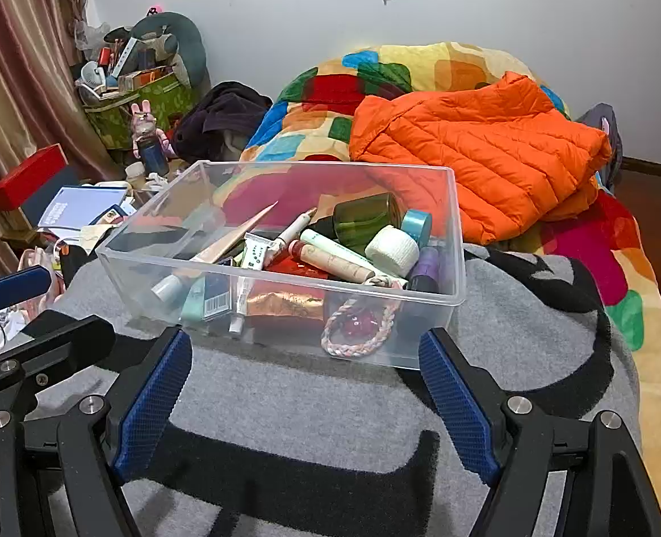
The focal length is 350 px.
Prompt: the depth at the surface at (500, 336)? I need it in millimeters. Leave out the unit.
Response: 235

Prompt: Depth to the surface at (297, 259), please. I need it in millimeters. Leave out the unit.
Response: 304

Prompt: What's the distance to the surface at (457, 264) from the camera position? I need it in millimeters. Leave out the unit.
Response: 190

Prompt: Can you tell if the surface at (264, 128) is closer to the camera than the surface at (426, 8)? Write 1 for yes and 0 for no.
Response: 1

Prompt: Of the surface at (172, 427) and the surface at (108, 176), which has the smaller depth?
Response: surface at (172, 427)

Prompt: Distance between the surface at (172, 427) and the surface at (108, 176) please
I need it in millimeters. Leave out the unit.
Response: 1942

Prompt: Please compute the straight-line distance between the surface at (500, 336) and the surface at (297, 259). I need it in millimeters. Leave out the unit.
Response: 178

